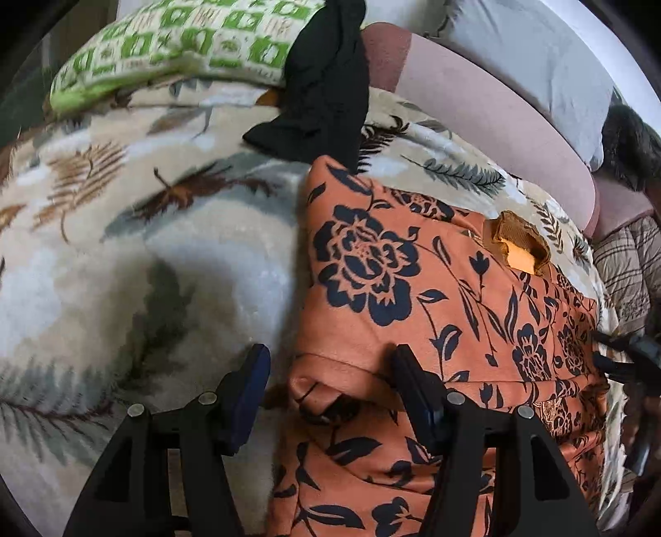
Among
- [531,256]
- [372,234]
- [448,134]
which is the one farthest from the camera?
[448,134]

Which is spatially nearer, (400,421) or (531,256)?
(400,421)

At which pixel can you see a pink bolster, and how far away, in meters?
(488, 112), 0.331 meters

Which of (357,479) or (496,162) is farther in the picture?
(496,162)

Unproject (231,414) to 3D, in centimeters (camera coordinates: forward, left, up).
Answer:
(6.8, 3.1, -4.1)

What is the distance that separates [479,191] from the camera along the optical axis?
0.308 metres

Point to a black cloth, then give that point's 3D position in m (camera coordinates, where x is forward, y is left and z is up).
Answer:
(322, 83), at (0.224, 0.007, 0.230)

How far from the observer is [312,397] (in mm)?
96

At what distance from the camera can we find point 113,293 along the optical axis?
0.095 m

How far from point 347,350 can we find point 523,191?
0.511 m

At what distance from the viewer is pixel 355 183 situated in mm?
170

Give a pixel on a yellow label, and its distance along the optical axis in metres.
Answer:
[517,251], 0.246 metres

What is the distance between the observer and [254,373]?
89 mm

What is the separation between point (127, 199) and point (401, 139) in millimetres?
339

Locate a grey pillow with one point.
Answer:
(537, 54)

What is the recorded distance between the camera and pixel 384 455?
90 mm

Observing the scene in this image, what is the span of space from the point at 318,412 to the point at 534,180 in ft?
1.975

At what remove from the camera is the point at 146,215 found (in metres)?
0.138

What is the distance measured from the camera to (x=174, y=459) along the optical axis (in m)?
0.076

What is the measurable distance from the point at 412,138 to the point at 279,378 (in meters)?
0.351

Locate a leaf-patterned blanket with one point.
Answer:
[145, 256]

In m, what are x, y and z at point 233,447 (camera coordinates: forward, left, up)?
(0.060, 0.029, -0.049)

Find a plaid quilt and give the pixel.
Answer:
[628,264]
